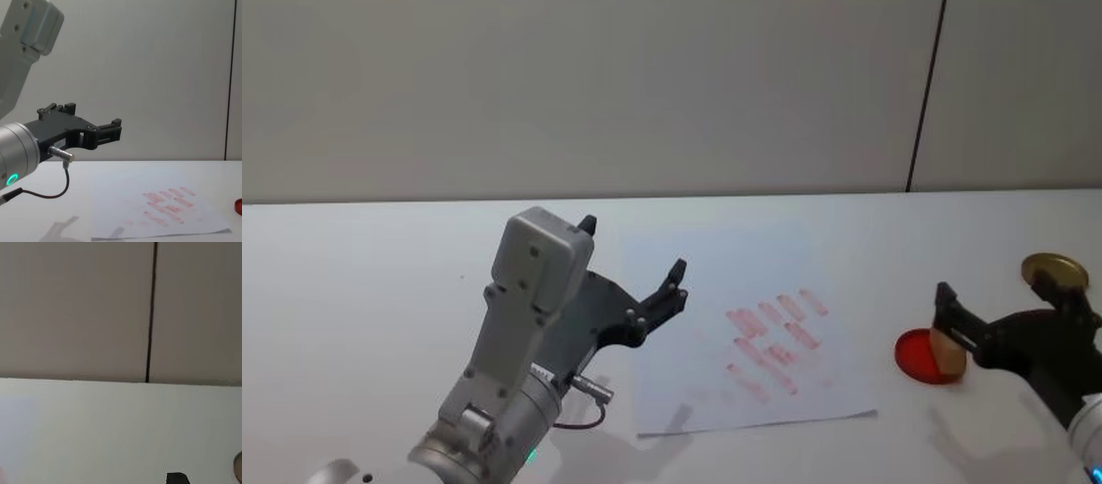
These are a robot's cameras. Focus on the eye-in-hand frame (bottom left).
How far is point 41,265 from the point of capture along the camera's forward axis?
1.542ft

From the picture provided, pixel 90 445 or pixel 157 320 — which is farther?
pixel 157 320

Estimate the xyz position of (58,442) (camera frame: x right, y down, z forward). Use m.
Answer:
(-0.069, 0.088, 0.430)

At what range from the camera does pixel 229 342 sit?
517 millimetres

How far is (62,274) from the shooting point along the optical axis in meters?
0.47

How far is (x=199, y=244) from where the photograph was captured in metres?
0.46

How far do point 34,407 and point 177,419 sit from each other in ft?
0.56

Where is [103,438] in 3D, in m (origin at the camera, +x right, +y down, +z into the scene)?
(-0.020, 0.084, 0.441)

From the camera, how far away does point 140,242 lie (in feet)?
1.50

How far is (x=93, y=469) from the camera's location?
0.40m

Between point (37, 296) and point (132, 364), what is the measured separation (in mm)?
151

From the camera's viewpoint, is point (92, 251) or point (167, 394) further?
point (167, 394)

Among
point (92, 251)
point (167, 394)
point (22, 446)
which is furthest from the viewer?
point (167, 394)

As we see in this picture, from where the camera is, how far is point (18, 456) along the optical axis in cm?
40.9

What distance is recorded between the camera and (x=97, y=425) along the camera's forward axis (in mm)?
459

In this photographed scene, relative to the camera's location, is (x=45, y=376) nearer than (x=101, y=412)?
No

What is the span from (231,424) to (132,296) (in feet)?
0.62

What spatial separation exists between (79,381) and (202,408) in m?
0.16

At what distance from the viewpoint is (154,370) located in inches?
21.13

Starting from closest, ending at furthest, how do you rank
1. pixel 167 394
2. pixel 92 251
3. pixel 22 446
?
pixel 22 446 < pixel 92 251 < pixel 167 394

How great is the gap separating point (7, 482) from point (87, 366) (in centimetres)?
20.6

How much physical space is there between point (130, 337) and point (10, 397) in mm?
172

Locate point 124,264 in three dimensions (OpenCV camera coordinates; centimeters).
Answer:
(0.2, -11.2, 46.9)
